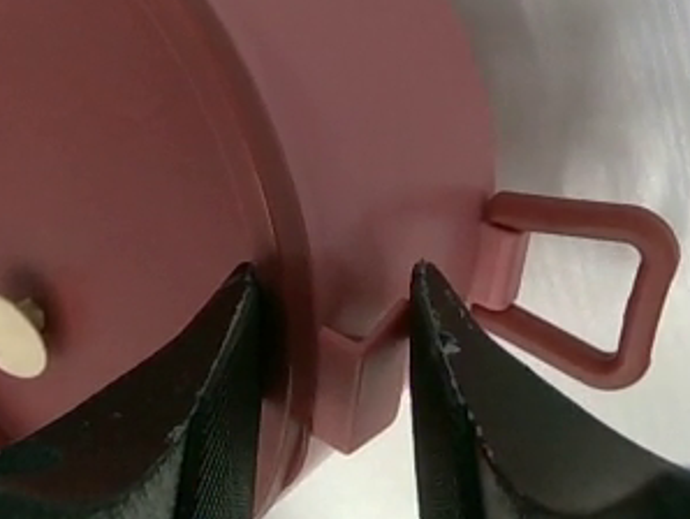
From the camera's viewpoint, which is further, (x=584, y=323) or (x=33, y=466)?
(x=584, y=323)

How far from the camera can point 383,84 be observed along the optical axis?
142 mm

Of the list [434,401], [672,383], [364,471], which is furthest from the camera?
[364,471]

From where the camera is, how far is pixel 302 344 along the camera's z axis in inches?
5.22

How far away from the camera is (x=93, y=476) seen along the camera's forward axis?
0.070m

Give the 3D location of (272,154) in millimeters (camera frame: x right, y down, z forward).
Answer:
(-10, -14, 123)

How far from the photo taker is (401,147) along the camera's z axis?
0.143 m

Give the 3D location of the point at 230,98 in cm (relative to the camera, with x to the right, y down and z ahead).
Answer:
(-1.5, -2.2, 12.1)

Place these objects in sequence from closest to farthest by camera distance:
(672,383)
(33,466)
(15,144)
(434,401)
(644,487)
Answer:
1. (644,487)
2. (33,466)
3. (434,401)
4. (15,144)
5. (672,383)

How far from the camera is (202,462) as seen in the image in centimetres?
8.2

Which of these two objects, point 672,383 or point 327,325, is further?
point 672,383

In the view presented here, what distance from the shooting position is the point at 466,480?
0.255 feet

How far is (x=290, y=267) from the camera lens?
12.9cm

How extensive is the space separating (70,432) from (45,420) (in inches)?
5.20

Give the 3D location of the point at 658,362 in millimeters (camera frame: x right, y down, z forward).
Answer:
(73, 23, 213)

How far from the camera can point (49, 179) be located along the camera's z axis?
0.569 feet

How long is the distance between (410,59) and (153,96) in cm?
4.3

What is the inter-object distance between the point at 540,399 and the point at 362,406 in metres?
0.048

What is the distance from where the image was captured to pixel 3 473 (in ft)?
0.233

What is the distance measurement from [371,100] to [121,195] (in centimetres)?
5.1

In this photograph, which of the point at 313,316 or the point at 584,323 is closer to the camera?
the point at 313,316

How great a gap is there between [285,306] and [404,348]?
0.021 meters
